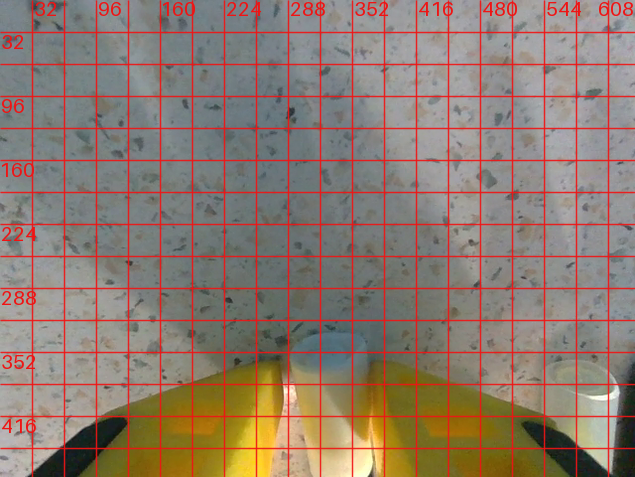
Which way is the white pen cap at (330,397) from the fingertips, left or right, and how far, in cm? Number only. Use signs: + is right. 0.2
